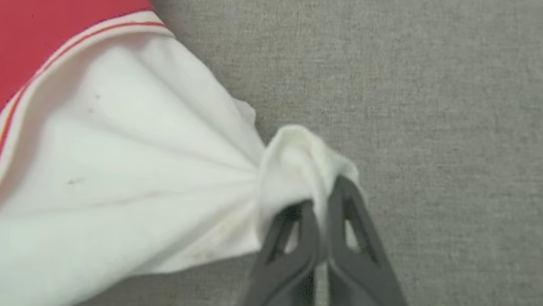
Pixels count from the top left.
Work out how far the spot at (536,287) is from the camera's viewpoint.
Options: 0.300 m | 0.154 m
0.154 m
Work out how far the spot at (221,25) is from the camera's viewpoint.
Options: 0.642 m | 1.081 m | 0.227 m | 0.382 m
0.227 m
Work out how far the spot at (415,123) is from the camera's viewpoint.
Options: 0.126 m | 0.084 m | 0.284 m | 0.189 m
0.189 m
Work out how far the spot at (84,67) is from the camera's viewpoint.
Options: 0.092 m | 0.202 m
0.202 m
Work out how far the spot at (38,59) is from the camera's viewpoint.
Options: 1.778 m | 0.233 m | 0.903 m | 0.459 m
0.233 m
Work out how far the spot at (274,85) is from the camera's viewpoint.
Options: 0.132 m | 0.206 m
0.206 m
